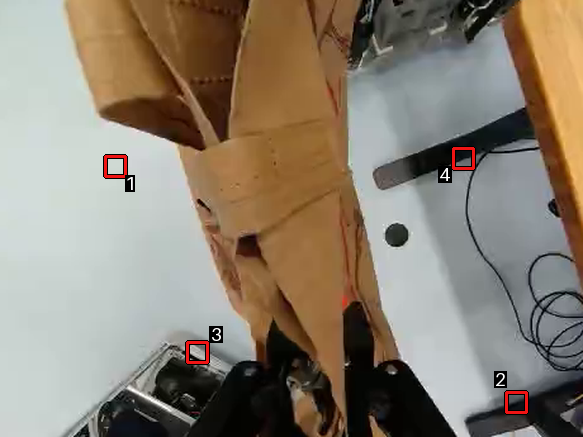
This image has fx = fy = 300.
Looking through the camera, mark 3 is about 91 cm away.
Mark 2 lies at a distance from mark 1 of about 148 cm.
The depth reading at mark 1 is 96 cm.
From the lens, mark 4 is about 85 cm away.
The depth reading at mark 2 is 89 cm.
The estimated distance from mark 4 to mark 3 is 97 cm.
